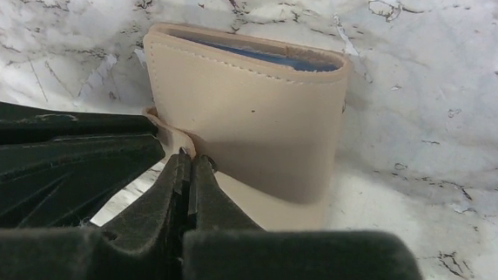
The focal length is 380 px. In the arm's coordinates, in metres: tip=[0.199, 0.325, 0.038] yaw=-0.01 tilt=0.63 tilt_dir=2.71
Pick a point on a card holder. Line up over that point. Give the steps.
Card holder: pixel (248, 92)
Where the gripper would land: (225, 130)
Gap right in the image ≈ 0.019 m
Gap up in the image ≈ 0.035 m
Image right, in the arm's axes = (cos(yaw), sin(yaw)) = (cos(-0.01), sin(-0.01)) = (1.000, -0.010)
Image up, in the arm's axes = (-sin(yaw), cos(yaw)) = (0.010, 1.000)
Move = gap right × image right + gap up × image up = 0.019 × (1.000, -0.010) + 0.035 × (0.010, 1.000) = (0.019, 0.035) m
Goal = tip + move = (0.199, 0.325) + (0.019, 0.035) = (0.218, 0.360) m
Distance to move = √(0.019² + 0.035²) = 0.040 m
Lined up before moving (within 0.02 m)? 0.040 ≥ 0.02, so no
